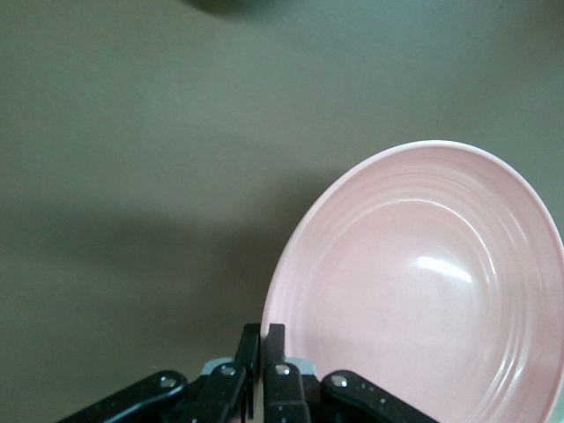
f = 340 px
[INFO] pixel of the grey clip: not in frame
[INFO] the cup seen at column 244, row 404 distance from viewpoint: no cup in view
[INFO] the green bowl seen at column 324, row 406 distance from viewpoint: not in the image
